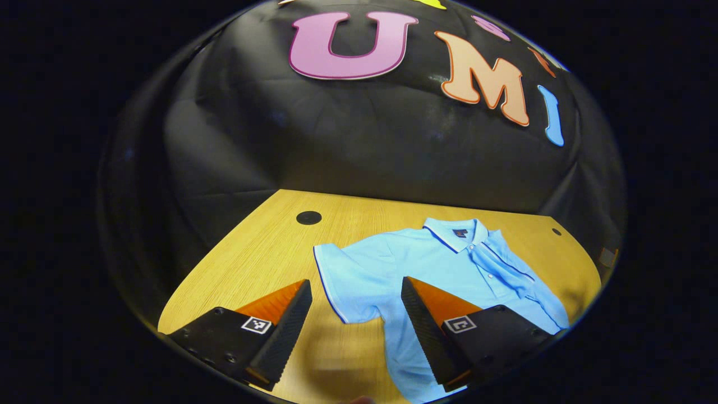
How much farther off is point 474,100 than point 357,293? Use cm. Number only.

10.0

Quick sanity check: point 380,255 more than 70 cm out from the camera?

No

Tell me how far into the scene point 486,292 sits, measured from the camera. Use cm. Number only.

19.3

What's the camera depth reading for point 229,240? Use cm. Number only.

26.3

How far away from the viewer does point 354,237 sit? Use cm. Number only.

32.0

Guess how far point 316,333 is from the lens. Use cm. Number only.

14.7

